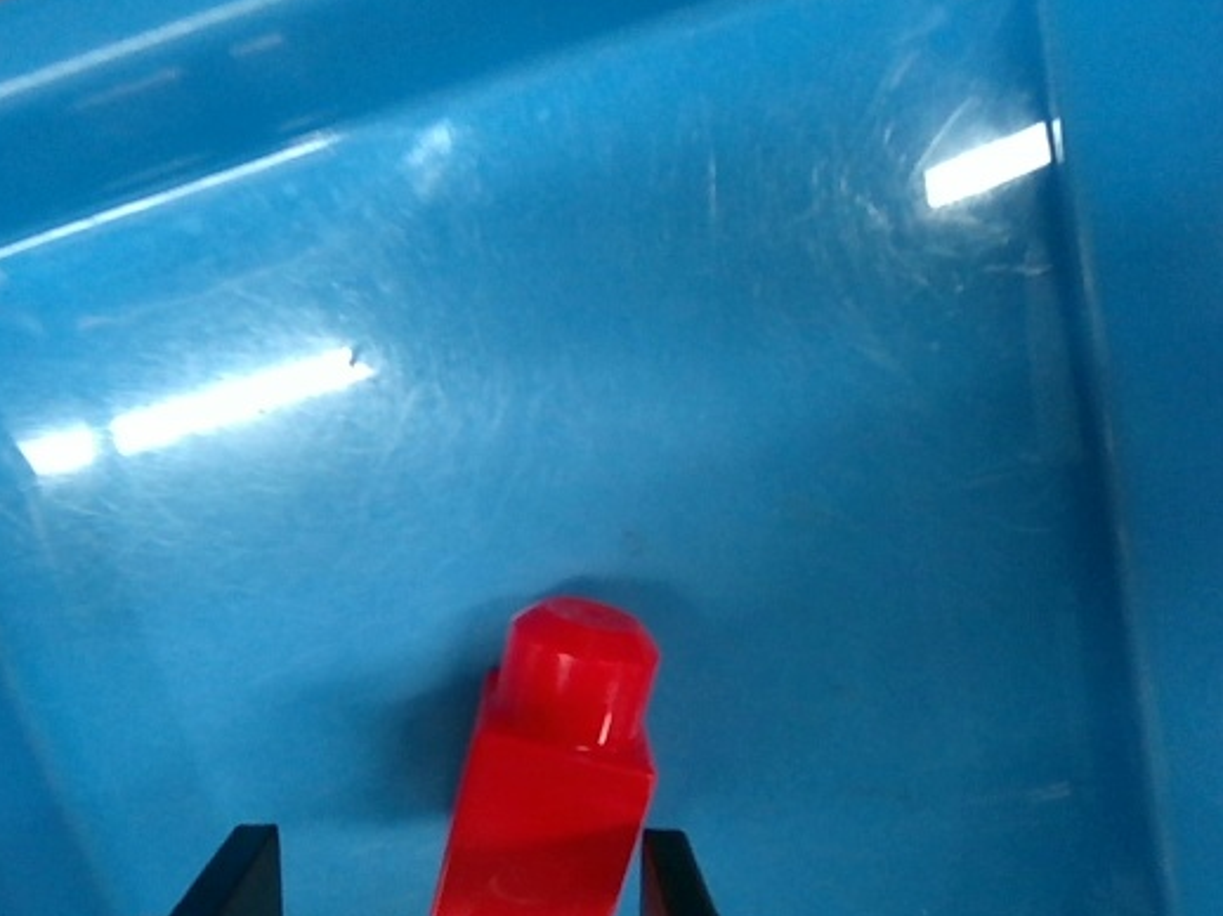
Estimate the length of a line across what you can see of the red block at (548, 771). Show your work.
Actual size ≈ 3.2 cm
Edges: (469, 751), (652, 797)
Size in pixels = √((652 - 469)² + (797 - 751)²) = 189 px
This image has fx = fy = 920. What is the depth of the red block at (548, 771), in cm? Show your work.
Depth = focal length · actual size / size in pixels = 920 · 3.2 / 189 = 15.6 cm
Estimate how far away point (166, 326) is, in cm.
16.5
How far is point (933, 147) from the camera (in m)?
0.15
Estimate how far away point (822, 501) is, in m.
0.17
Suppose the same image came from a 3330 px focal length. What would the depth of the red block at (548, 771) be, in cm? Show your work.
Depth = focal length · actual size / size in pixels = 3330 · 3.2 / 189 = 56.4 cm
